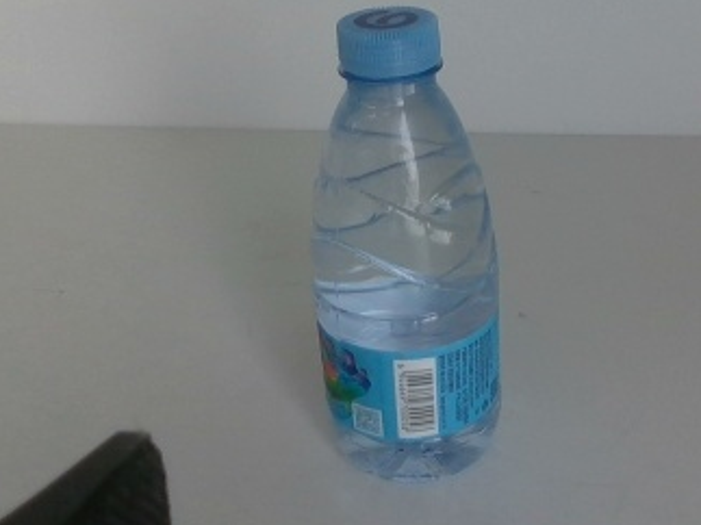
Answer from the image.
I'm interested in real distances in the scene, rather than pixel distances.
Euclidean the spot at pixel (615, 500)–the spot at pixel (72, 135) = 488 millimetres.
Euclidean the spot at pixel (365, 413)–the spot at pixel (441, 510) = 44 millimetres.
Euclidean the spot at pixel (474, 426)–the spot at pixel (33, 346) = 218 millimetres.
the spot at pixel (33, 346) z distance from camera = 458 millimetres.
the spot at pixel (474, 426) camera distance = 350 millimetres.
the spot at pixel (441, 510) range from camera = 345 millimetres.
